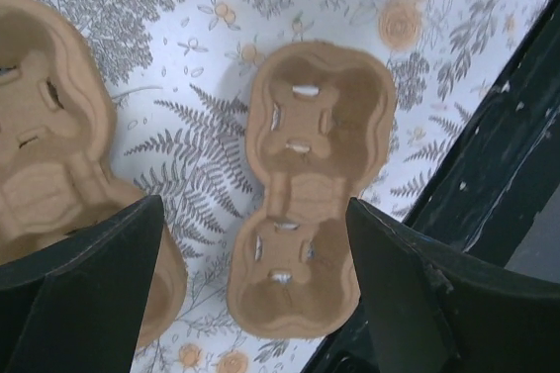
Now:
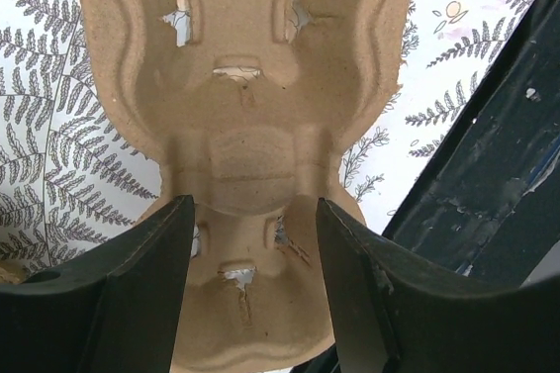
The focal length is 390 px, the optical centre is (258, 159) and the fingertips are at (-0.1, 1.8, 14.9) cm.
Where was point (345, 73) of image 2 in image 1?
[359, 152]
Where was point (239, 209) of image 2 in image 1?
[303, 216]
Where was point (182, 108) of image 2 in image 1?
[272, 162]
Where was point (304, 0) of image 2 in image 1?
[337, 114]
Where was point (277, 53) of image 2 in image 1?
[320, 140]
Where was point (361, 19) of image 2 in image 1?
[369, 126]
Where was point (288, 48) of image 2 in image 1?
[326, 138]
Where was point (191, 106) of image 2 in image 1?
[276, 161]
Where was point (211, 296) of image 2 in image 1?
[264, 289]
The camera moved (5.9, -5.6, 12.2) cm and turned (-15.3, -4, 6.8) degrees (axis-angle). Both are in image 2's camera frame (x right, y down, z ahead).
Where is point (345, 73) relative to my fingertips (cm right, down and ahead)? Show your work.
Same point in image 1: (359, 152)
Lens distortion: small
With the camera's turn undone = (359, 152) rotated by (15.3, 4, -6.8) degrees = (386, 29)
Shift in y = 29 - 73 = -44 px
Pixels from centre = 29 - 159 = -130 px
Depth = (focal length * move down - pixels from centre * move ahead) / shift = (390 * (-5.6) - (-130) * 12.2) / (-44) = (-2184 - (-1586)) / (-44) = -598 / (-44) = 13.6 cm
Right of the camera = (x - centre x) * depth / focal length = (345 - 258) * 13.6 / 390 = 3.0 cm
Down from the camera = (y - centre y) * depth / focal length = (73 - 159) * 13.6 / 390 = -3.0 cm
From the fingertips = (right, down, depth) - fingertips = (3.0, -3.0, 13.6) - (-0.1, 1.8, 14.9) = (3.1, -4.8, -1.3) cm
Between the fingers? no
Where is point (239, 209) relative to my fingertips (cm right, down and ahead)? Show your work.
Same point in image 1: (303, 216)
Lens distortion: small
With the camera's turn undone = (303, 216) rotated by (15.3, 4, -6.8) degrees = (331, 104)
Shift in y = 104 - 209 = -105 px
Pixels from centre = 104 - 159 = -55 px
Depth = (focal length * move down - pixels from centre * move ahead) / shift = (390 * (-5.6) - (-55) * 12.2) / (-105) = (-2184 - (-671)) / (-105) = -1513 / (-105) = 14.4 cm
Right of the camera = (x - centre x) * depth / focal length = (239 - 258) * 14.4 / 390 = -0.7 cm
Down from the camera = (y - centre y) * depth / focal length = (209 - 159) * 14.4 / 390 = 1.8 cm
From the fingertips = (right, down, depth) - fingertips = (-0.7, 1.8, 14.4) - (-0.1, 1.8, 14.9) = (-0.6, 0.0, -0.5) cm
Between the fingers? yes
